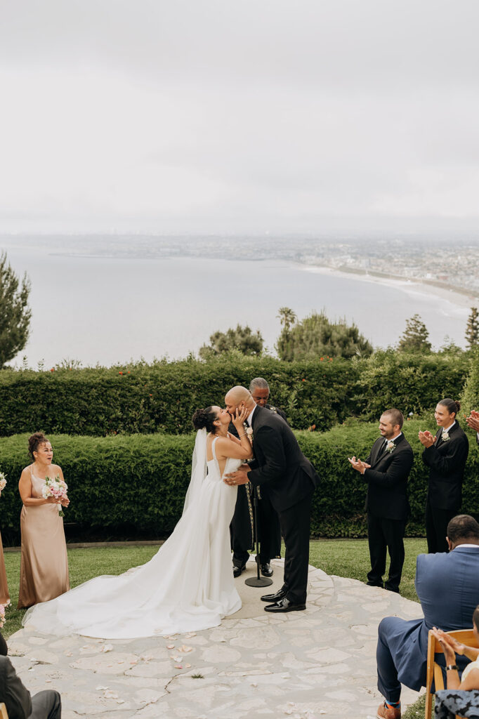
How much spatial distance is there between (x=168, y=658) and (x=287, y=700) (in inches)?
48.2

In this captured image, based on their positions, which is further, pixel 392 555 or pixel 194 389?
pixel 194 389

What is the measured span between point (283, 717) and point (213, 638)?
1.52m

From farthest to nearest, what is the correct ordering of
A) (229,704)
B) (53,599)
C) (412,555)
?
(412,555), (53,599), (229,704)

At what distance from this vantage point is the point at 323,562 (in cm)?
808

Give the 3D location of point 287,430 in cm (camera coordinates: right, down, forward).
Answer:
(48, 72, 666)

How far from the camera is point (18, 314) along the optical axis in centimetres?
2783

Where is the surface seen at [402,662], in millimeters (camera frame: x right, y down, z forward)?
(1015, 1883, 4113)

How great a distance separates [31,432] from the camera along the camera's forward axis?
1248 cm

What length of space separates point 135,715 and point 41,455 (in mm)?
3197

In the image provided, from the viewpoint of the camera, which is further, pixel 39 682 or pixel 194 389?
pixel 194 389

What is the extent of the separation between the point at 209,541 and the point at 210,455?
33.7 inches

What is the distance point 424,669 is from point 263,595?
9.99 feet

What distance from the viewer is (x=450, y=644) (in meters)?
3.57

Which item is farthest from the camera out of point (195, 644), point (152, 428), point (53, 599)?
point (152, 428)

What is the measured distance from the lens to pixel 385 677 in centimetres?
435

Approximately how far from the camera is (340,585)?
284 inches

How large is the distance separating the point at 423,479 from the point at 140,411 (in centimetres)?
576

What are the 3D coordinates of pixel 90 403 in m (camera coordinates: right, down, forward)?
(-2.88, 0.85, 12.84)

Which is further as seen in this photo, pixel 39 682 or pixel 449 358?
pixel 449 358

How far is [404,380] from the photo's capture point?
13.6 metres

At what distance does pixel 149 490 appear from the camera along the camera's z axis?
9750 millimetres

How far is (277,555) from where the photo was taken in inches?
304
